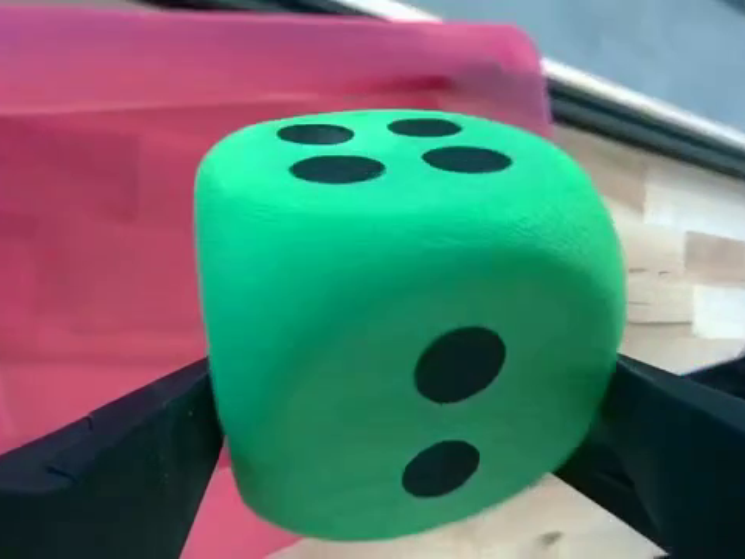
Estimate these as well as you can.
Where would you grab the pink bin near [51, 109], its left or right side, to pull it out toward the nearest side edge of the image?

left

To keep the part of the pink bin near [51, 109] in view, which half of the photo should you cover, the left or right?

right

